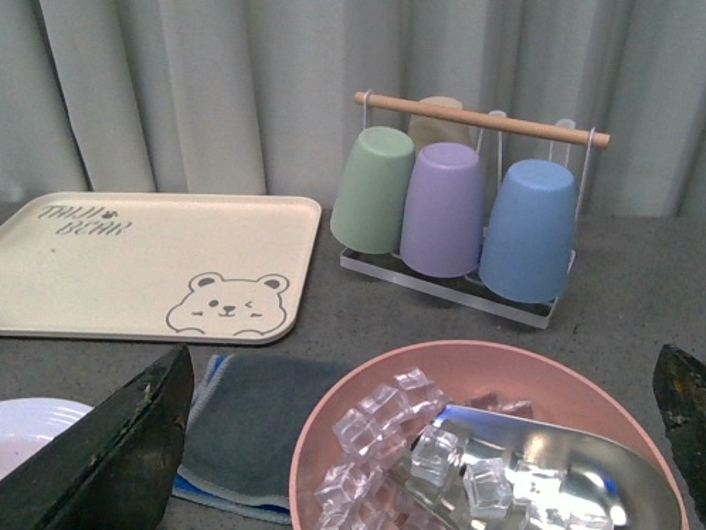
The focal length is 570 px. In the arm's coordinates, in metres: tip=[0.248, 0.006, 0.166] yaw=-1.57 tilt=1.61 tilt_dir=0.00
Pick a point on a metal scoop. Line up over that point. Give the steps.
Metal scoop: pixel (478, 466)
Where the gripper would land: below the picture
Gap right in the picture: about 0.049 m
Gap up in the picture: about 0.138 m
Picture right, in the arm's axes = (cos(yaw), sin(yaw)) = (cos(-1.57), sin(-1.57)) = (0.001, -1.000)
Picture up, in the arm's axes = (-sin(yaw), cos(yaw)) = (1.000, 0.001)
Move = gap right * picture right + gap up * picture up = 0.049 * (0.001, -1.000) + 0.138 * (1.000, 0.001) = (0.138, -0.049) m
New position = tip + move = (0.248, 0.006) + (0.138, -0.049) = (0.386, -0.043) m
Distance to move = sqrt(0.138^2 + (-0.049)^2) = 0.146 m
Lined up before moving (within 0.02 m)? 0.146 >= 0.02, so no
